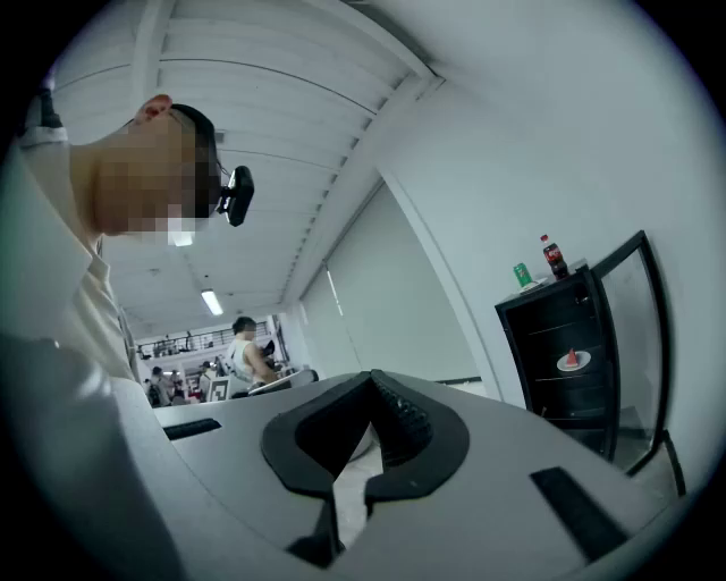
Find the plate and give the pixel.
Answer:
[583, 360]

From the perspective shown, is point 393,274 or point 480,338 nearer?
point 480,338

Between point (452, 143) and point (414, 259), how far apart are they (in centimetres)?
95.9

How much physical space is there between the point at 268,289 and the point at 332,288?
5.709 feet

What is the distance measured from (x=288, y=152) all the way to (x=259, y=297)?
120.79 inches

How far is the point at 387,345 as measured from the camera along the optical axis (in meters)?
1.870

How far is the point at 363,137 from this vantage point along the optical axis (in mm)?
1377

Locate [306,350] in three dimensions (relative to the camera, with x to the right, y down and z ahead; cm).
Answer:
(-143.9, 133.7, 358.1)

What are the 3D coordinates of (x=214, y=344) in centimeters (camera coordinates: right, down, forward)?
(-472.8, 163.8, 399.2)

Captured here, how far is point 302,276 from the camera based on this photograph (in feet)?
9.867

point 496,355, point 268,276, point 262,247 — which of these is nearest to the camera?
point 496,355

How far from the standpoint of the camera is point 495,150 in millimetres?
721

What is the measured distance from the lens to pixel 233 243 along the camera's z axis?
75.01 inches

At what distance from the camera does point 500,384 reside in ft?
2.876

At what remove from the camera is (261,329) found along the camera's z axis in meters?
4.405

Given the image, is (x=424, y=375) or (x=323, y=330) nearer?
(x=424, y=375)

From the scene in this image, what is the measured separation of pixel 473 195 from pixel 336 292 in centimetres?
210.7

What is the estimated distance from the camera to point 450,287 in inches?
42.68
